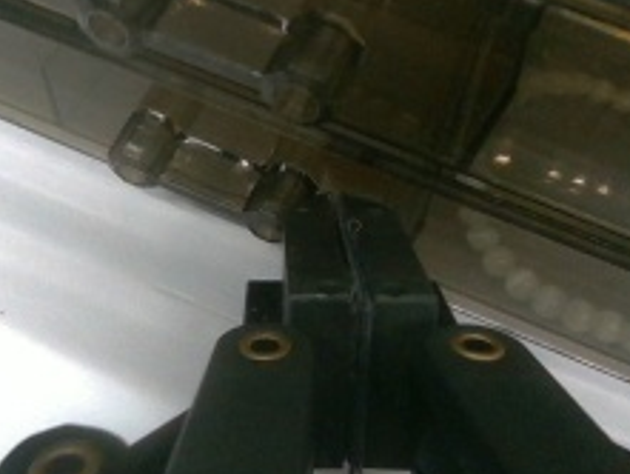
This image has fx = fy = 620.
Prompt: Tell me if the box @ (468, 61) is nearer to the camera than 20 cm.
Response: yes

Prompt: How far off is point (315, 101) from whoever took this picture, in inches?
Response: 2.9 in

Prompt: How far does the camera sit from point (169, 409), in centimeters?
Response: 10.6 cm

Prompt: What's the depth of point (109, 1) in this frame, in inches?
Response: 2.9 in

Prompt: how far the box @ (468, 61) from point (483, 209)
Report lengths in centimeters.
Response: 2.9 cm

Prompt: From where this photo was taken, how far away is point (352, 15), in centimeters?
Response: 7.4 cm

